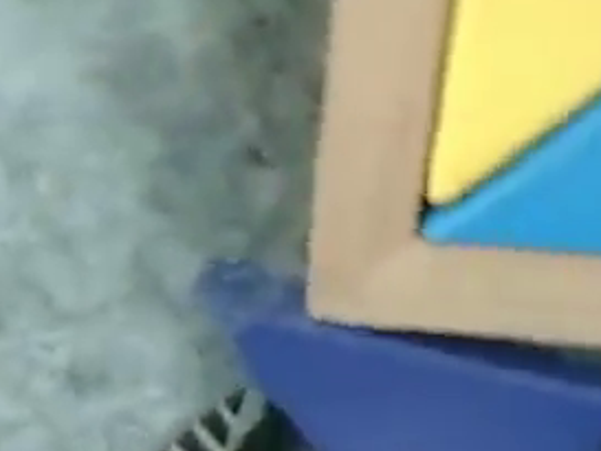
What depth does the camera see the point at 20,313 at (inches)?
4.4 in
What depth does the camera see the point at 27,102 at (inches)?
4.1 in
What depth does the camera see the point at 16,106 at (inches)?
4.1 in
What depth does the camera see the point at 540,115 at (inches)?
3.6 in
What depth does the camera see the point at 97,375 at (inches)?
4.5 in
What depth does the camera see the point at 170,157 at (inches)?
4.1 in
